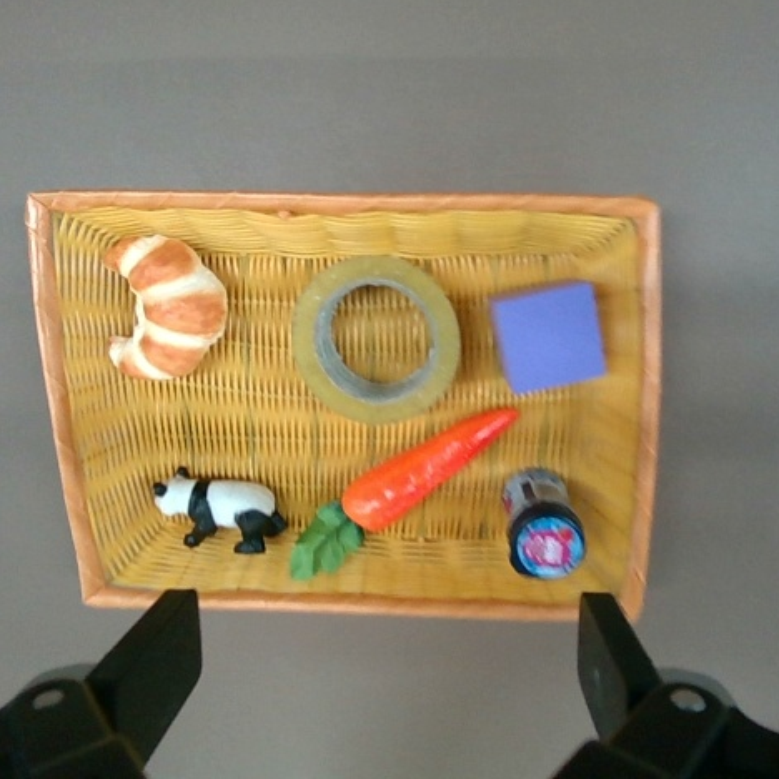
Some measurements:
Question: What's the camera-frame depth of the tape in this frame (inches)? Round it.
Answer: Depth: 17 inches.

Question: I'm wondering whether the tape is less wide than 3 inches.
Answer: no

